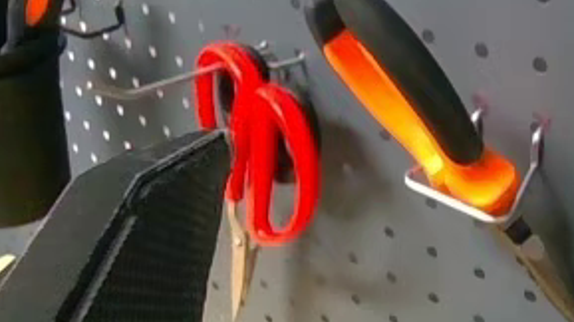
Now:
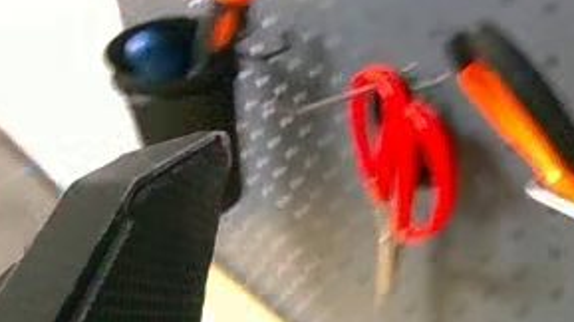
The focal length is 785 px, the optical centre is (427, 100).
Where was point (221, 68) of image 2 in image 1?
[41, 47]
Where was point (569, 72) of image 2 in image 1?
[448, 46]
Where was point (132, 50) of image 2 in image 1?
out of view
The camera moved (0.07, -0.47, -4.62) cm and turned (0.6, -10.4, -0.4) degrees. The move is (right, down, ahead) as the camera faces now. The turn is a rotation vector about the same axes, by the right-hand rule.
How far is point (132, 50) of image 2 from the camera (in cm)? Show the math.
Same point in image 1: out of view, so can't triangulate
Depth ≈ 43.3 cm
